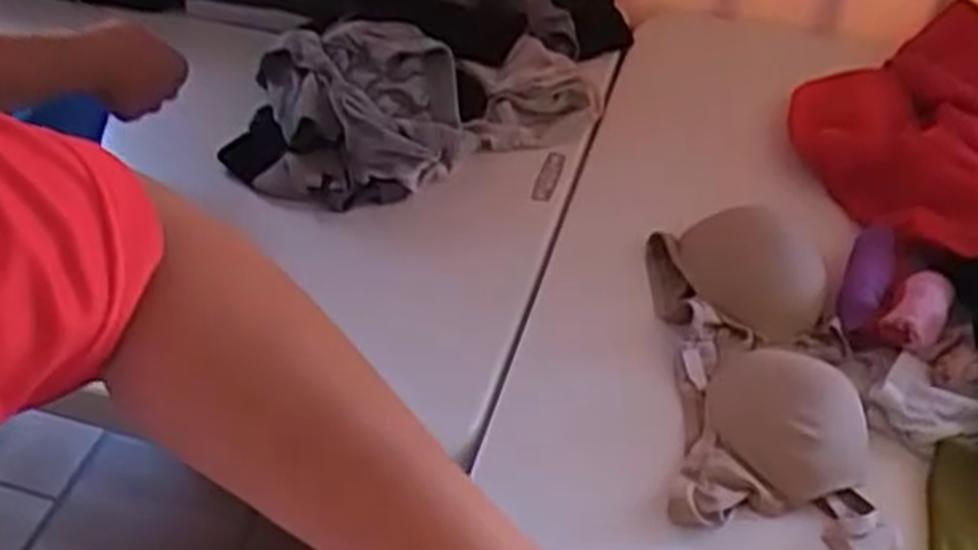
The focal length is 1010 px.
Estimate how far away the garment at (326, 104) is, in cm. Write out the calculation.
Endpoints: (219, 151), (460, 151)
Real span ≈ 22.1 cm
Apparent span = 460 - 219 = 241 px
Depth = focal length · real span / apparent span = 1010 · 22.1 / 241 = 92.6 cm
